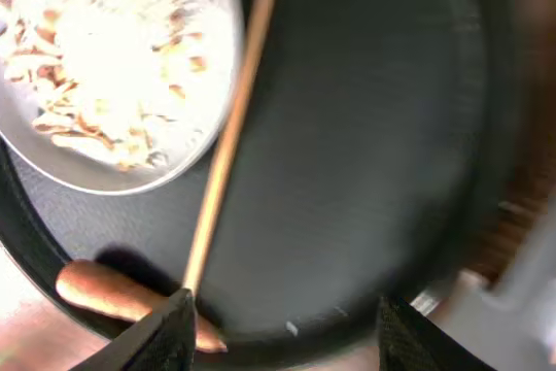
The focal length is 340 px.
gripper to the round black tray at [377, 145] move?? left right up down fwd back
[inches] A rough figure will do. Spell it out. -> Two inches right / zero inches up / five inches forward
